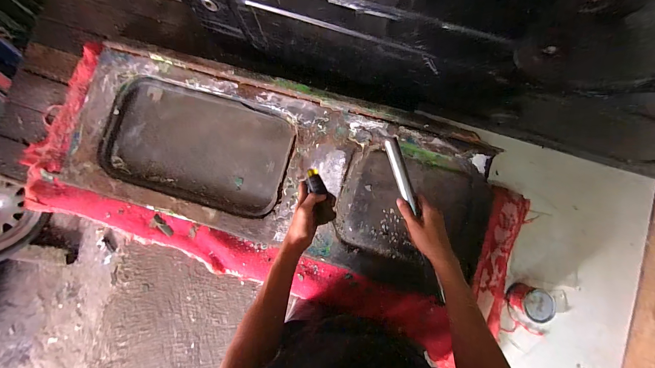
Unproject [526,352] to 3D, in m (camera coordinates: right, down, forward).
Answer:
(0.470, 0.398, 0.667)

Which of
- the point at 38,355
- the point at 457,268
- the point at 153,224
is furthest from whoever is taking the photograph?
the point at 38,355

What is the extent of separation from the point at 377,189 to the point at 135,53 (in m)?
0.67

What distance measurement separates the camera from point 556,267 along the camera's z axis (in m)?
0.69

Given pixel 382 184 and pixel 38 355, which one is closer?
pixel 382 184

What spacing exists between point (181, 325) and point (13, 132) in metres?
1.00

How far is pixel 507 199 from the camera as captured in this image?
2.144 ft

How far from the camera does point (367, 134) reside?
2.195 ft

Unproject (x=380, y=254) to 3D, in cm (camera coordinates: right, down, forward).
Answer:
(12.2, 16.1, 64.4)

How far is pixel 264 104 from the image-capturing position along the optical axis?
684mm

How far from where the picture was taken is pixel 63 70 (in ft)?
2.58

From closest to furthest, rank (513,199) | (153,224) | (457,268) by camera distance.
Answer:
(457,268) < (513,199) < (153,224)

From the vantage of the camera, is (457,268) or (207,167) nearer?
(457,268)

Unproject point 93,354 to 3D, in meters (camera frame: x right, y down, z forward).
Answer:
(-1.092, 0.798, 1.320)

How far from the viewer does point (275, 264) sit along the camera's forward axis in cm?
49.3

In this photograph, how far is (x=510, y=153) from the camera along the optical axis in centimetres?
70.5

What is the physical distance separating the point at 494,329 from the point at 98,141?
1043 millimetres

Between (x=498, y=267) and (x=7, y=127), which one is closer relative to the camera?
(x=498, y=267)

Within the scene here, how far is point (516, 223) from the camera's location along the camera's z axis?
655 mm

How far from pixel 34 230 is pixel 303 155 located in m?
1.64

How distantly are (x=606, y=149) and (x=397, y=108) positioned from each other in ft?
1.69

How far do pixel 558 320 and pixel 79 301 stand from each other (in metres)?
2.02

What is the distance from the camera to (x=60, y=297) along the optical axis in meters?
1.47
